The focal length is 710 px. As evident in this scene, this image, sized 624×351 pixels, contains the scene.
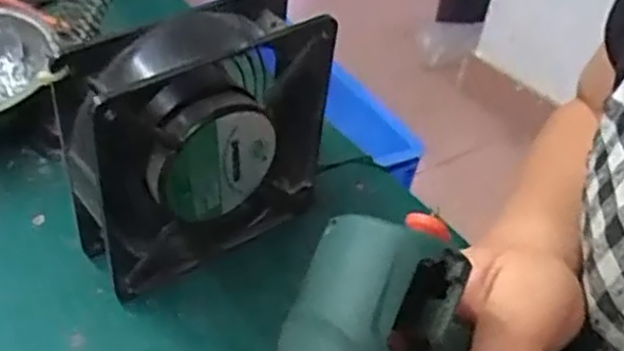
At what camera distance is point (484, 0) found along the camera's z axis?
1.934 m

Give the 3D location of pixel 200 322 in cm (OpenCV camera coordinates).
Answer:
(-5.3, 6.9, 33.0)

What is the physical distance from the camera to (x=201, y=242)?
35.9 cm

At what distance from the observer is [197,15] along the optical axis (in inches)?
11.91

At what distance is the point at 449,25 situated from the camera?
2.097 metres

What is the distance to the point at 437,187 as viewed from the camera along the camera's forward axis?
73.75 inches

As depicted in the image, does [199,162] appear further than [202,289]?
No

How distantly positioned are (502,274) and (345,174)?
0.562ft

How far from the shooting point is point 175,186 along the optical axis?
12.06 inches

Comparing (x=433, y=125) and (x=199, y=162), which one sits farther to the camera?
(x=433, y=125)

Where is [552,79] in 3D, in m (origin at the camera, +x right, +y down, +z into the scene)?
(0.503, -0.201, 1.617)

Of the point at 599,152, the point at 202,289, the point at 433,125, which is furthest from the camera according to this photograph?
the point at 433,125

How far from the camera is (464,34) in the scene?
2.034 metres

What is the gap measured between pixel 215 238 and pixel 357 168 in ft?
0.323

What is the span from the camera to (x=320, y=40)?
1.023 ft

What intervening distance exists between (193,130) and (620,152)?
160 mm

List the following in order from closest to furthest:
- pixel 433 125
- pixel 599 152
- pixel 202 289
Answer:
pixel 599 152
pixel 202 289
pixel 433 125

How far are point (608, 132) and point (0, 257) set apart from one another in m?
0.284

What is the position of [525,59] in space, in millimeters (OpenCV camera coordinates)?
(467, -256, 1691)

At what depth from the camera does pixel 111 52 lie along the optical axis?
28.3 cm

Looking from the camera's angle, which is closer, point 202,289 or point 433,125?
point 202,289

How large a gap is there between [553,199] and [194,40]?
0.596ft

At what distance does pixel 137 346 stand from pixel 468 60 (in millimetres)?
1791
